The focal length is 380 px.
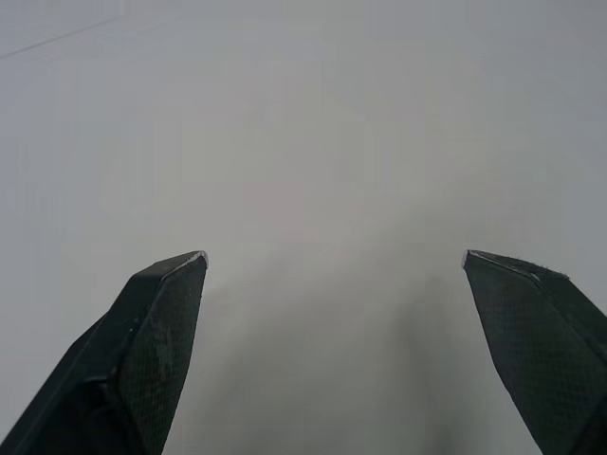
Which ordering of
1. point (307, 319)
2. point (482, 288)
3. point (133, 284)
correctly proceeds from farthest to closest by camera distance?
point (307, 319) → point (482, 288) → point (133, 284)

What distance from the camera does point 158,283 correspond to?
0.232 feet

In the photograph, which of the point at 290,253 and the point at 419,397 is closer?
the point at 419,397

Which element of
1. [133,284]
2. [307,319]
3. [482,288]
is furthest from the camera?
[307,319]

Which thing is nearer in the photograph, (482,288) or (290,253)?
(482,288)

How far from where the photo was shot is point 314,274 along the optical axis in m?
0.136

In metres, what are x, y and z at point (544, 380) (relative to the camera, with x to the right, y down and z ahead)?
(0.044, 0.028, 0.068)

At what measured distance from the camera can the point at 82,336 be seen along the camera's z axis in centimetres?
6.3

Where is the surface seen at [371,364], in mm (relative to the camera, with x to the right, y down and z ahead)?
(21, 43, 116)

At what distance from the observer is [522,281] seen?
7.4cm

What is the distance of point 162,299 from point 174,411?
24mm

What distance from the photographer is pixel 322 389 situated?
0.109 meters

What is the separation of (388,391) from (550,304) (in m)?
0.059

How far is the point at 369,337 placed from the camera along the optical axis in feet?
0.401

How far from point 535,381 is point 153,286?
0.245 feet

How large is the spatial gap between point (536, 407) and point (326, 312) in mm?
68

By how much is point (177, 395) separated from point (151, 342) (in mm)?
19

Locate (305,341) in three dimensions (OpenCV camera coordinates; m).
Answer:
(0.001, 0.037, 0.119)

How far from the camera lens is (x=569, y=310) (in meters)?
0.064

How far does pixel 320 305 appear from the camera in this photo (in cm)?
12.9

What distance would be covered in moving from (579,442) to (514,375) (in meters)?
0.017

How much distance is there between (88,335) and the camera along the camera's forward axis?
6.4 centimetres
